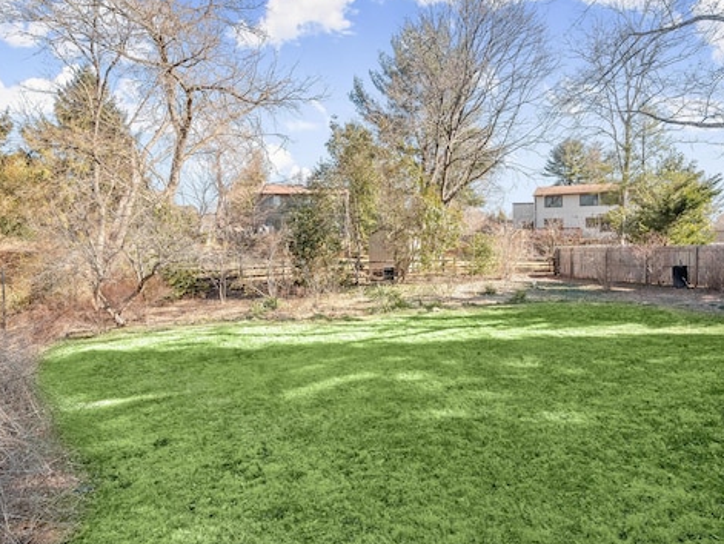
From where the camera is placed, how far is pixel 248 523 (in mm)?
2224

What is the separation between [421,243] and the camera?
42.1 feet

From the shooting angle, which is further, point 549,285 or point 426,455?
point 549,285

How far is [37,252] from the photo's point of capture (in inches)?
364

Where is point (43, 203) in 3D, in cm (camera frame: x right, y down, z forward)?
(-634, -142, 985)

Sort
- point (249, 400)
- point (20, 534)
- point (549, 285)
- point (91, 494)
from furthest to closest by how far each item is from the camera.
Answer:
point (549, 285) → point (249, 400) → point (91, 494) → point (20, 534)

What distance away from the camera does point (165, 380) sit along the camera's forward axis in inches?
186

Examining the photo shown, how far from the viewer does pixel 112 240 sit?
29.6 feet

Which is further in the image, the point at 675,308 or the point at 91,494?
the point at 675,308

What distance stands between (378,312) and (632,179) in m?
15.1

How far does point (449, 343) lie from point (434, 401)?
208 centimetres

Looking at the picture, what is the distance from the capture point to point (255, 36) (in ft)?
36.1

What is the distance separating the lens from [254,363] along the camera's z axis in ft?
17.0

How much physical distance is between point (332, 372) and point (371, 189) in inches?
354

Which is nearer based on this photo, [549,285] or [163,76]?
[163,76]

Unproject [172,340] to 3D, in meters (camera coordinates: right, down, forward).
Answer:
(-2.59, 0.94, 6.73)

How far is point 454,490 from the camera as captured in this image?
7.68 feet

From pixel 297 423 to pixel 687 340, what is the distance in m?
4.77

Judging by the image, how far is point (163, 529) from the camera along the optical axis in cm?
224

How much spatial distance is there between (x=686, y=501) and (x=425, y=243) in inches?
430

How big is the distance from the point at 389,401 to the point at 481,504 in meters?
1.55

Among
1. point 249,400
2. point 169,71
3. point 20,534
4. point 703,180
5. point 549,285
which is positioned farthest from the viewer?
point 703,180

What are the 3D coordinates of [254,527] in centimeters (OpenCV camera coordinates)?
(-47, 116, 218)
